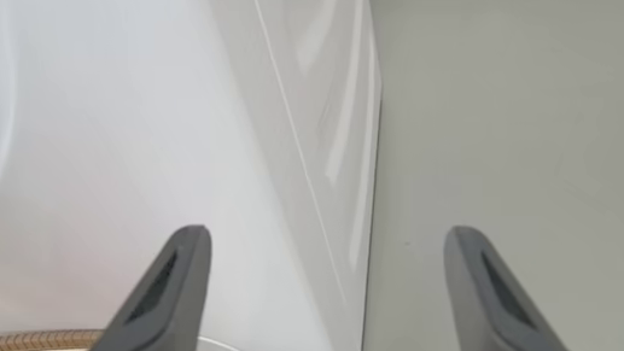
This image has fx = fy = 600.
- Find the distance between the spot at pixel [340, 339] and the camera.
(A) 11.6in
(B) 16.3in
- B
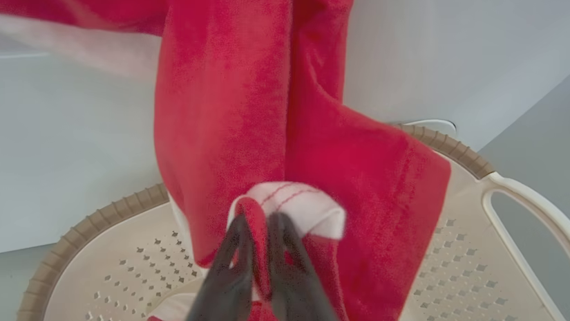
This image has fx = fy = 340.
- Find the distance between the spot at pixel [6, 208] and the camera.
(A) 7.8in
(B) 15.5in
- A
